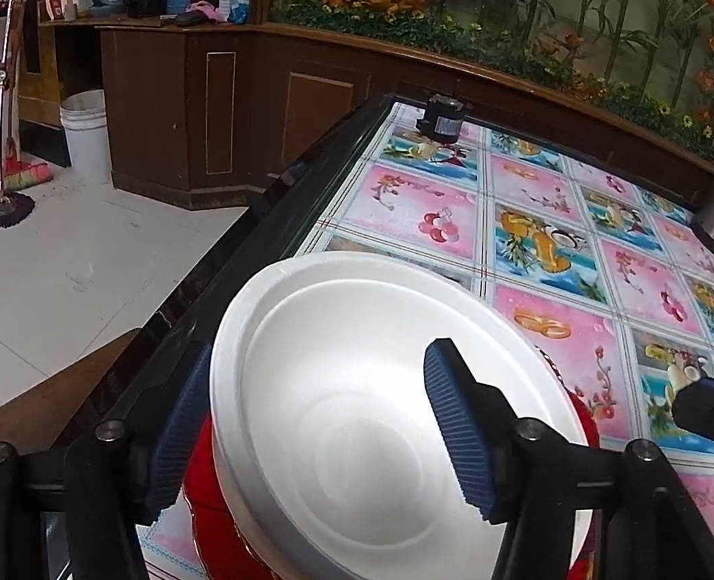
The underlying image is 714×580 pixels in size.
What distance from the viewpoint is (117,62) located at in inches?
46.82

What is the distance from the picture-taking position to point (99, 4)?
1.088 m

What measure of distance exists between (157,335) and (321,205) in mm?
202

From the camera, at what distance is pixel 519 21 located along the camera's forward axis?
1.075m

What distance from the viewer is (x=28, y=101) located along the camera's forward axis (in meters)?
1.448

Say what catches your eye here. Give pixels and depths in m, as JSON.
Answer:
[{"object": "white foam bowl", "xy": [368, 444], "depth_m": 0.165}]

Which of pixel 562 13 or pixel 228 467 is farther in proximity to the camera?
pixel 562 13

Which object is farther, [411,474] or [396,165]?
[396,165]

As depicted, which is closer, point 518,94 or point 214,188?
point 518,94

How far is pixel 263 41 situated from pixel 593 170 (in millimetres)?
1129

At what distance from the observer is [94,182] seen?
156.4 cm

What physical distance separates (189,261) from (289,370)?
4.310 feet

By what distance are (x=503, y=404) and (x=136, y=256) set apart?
1.457 meters

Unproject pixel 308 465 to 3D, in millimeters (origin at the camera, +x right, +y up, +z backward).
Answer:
(-17, -66, -146)

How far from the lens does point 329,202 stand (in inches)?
15.43

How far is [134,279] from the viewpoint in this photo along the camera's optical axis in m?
1.231

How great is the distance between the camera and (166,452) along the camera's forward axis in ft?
0.254

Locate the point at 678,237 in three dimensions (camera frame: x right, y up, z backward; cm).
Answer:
(50.7, 6.2, -51.2)
